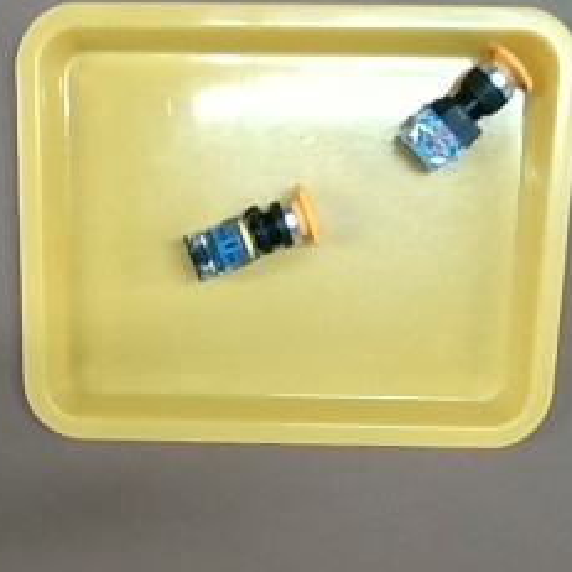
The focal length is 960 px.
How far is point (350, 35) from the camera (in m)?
0.57
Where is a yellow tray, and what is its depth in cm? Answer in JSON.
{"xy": [407, 330], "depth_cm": 61.8}
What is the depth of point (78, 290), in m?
0.62
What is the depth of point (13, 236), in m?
0.62
